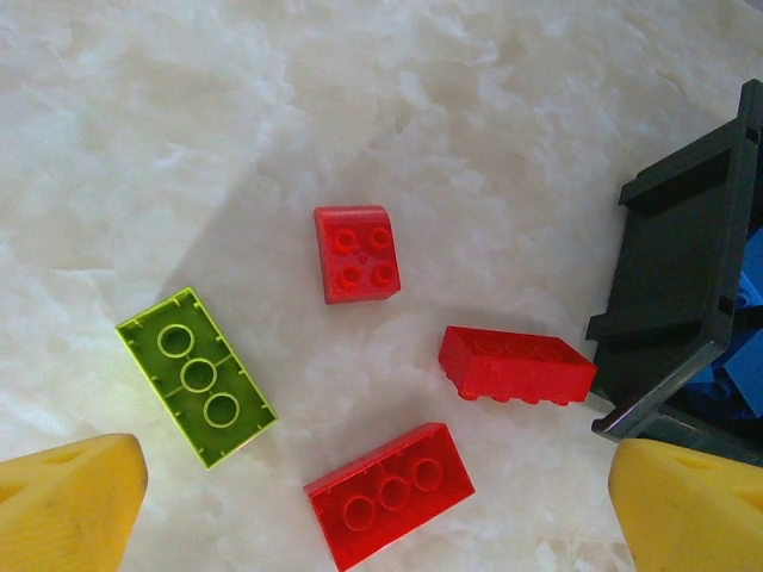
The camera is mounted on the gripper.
### After turning the printed photo 180 degrees, which side of the red bricks is the lime brick @ (x=197, y=377) on, right or left?
right

### To tow the lime brick @ (x=197, y=377) over to the red bricks, which way should the robot drag it, left or right?
right

### After a horizontal flip (left swapped with right), which half of the image would the part of the black bin @ (x=684, y=273) be in, left or right?
left

